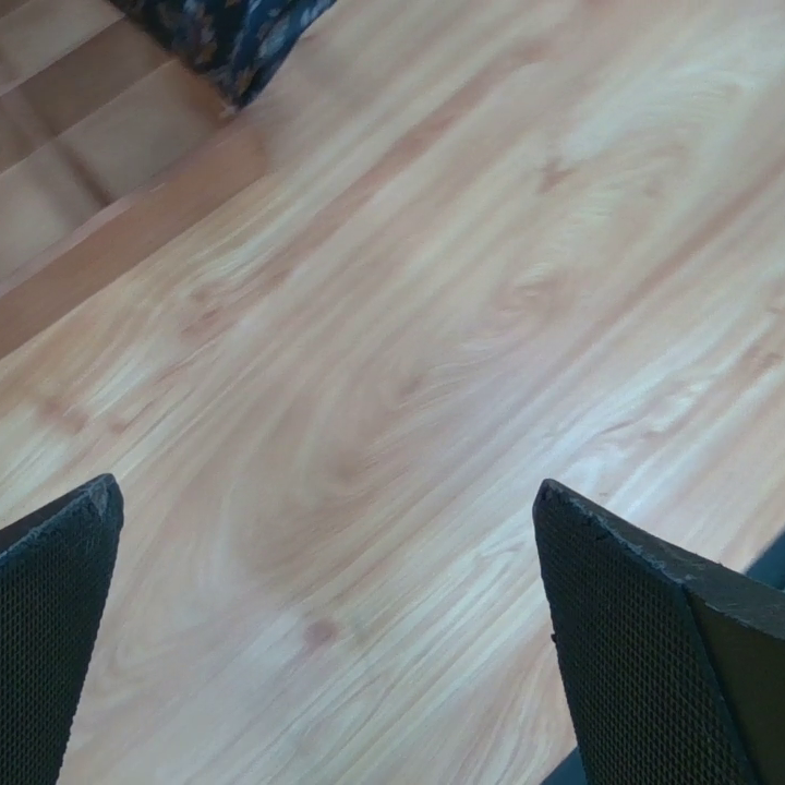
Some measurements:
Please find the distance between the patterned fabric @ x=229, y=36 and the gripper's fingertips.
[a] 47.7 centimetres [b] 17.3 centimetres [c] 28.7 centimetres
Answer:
b
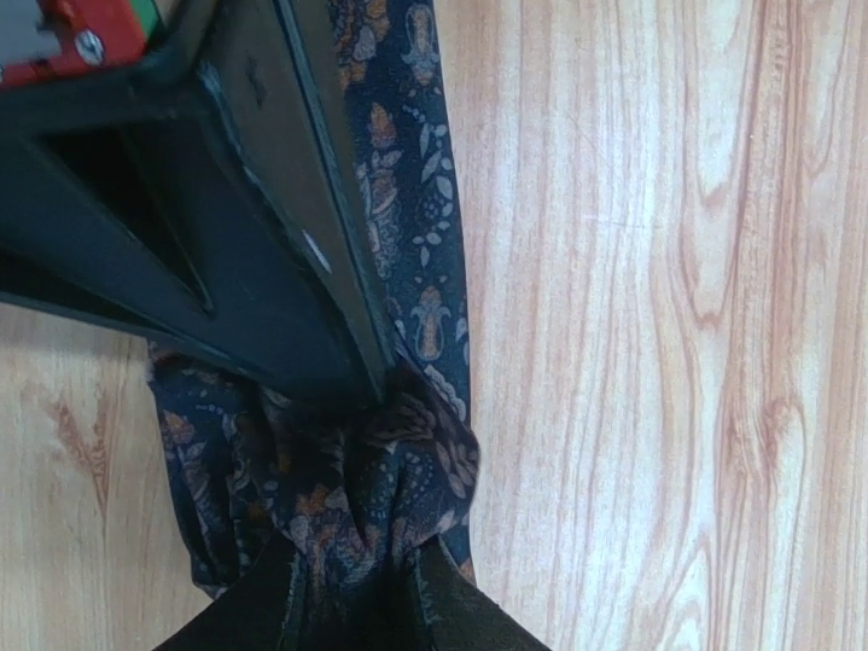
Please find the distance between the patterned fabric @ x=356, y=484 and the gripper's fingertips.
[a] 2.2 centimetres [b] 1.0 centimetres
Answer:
a
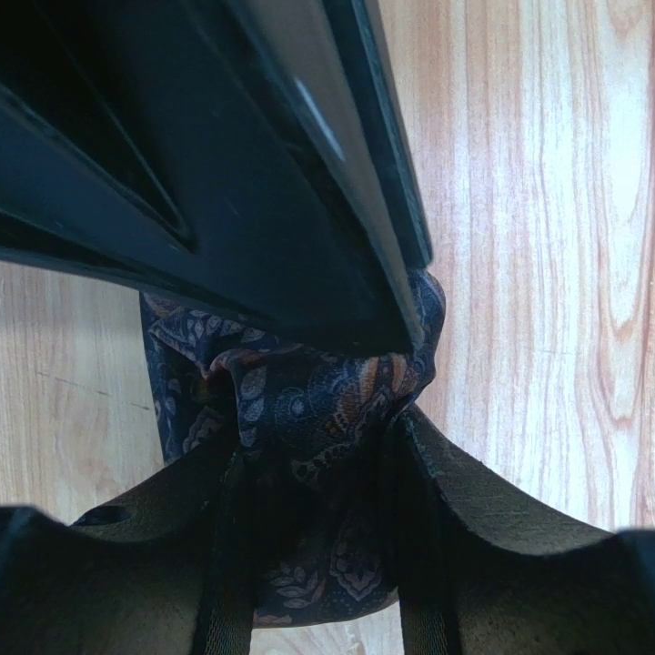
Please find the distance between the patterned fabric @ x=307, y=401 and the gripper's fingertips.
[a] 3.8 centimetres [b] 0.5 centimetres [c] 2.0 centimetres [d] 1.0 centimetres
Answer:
a
